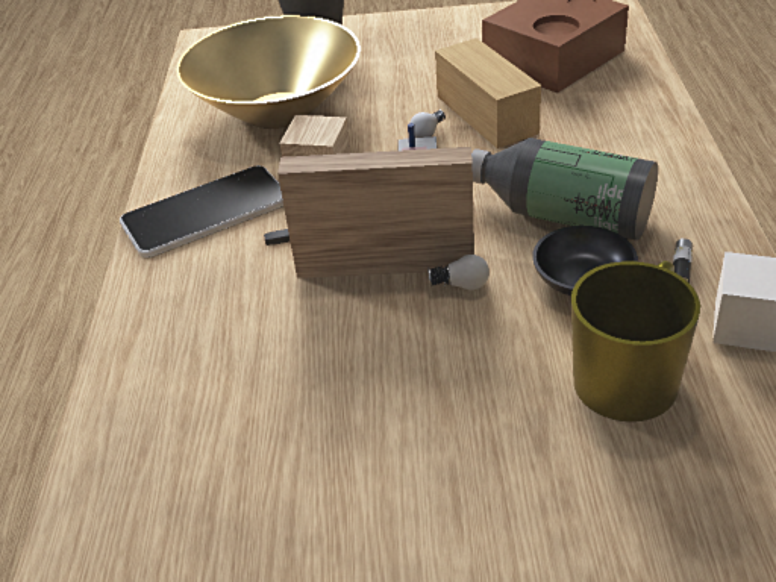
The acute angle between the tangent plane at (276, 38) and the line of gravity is 41 deg.
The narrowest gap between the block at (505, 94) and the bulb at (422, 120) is 0.9in.
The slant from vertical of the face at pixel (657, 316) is 4 deg.
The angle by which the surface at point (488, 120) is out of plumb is 0 deg.
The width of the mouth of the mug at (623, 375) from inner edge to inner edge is 3.1in.
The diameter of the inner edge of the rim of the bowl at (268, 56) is 7.4in.
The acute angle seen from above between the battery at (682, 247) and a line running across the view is 73 deg.
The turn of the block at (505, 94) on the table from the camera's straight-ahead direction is 23 deg.
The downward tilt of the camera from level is 41 deg.
